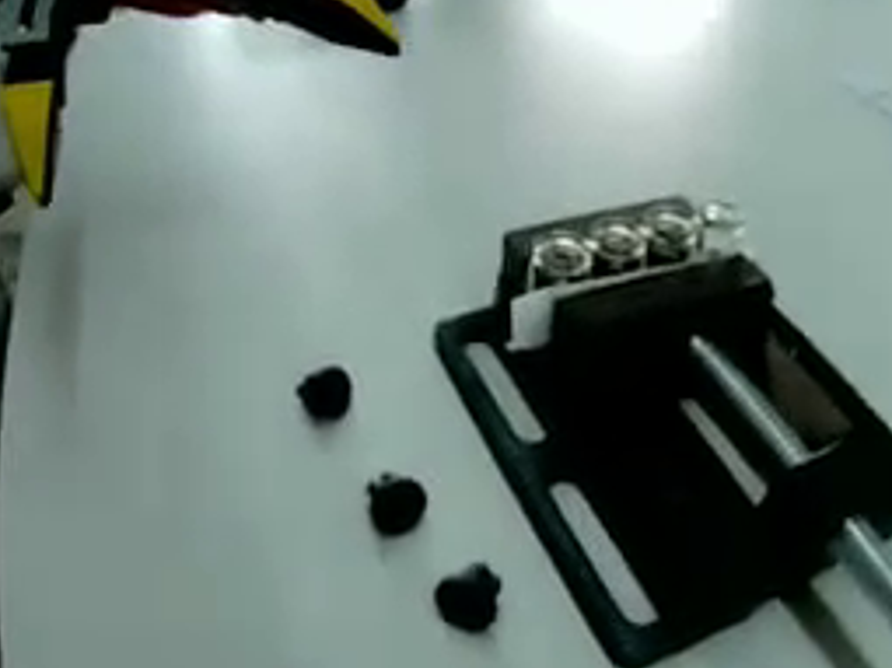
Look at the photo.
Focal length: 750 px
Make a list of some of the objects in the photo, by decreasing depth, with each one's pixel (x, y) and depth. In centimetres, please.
1. small black knob: [327, 393], 25.1 cm
2. small black knob: [393, 501], 22.2 cm
3. small black knob: [466, 599], 20.2 cm

